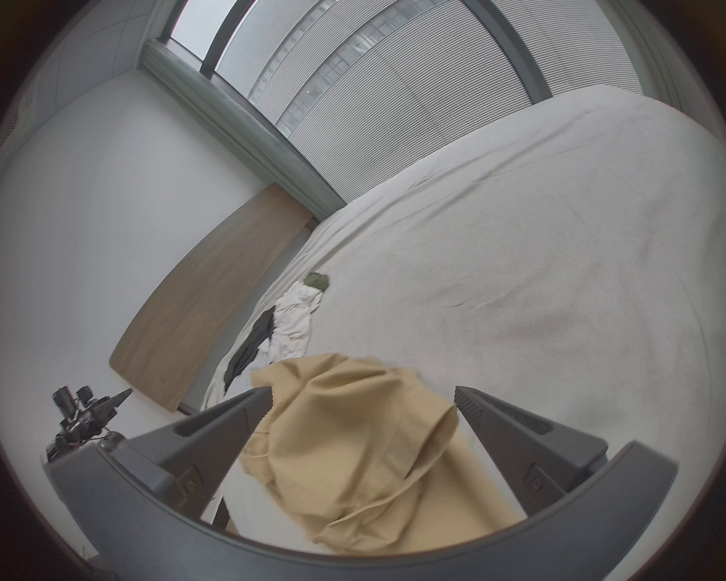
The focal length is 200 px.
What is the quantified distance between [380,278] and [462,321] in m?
0.198

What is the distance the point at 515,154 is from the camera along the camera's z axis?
325 millimetres

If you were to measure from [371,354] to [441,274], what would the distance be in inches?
5.97

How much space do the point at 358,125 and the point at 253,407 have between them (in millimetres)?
1401

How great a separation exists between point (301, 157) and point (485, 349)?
151.8 cm

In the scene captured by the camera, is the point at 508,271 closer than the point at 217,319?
Yes

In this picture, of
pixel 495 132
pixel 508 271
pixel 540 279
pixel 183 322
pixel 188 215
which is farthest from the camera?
pixel 188 215

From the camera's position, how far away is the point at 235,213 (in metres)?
1.017

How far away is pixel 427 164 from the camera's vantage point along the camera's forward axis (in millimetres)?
716

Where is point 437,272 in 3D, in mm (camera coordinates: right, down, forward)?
(111, -27, 277)

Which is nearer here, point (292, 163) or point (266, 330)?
point (266, 330)

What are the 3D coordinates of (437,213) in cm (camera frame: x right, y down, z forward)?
(16.0, -16.7, 38.8)

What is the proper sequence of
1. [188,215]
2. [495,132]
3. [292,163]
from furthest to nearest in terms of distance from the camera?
1. [292,163]
2. [188,215]
3. [495,132]

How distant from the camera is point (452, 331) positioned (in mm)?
202

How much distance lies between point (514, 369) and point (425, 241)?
0.267 m

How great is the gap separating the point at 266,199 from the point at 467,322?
141.4 centimetres

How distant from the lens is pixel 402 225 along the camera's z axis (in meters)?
0.461

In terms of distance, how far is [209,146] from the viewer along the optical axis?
980 mm

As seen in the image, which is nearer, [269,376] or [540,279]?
[540,279]

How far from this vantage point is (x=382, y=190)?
0.904 metres

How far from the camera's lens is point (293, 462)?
5.18 inches

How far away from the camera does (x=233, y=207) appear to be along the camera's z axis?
3.554ft

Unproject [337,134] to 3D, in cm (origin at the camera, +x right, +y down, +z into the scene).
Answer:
(-16.2, -101.4, 105.4)
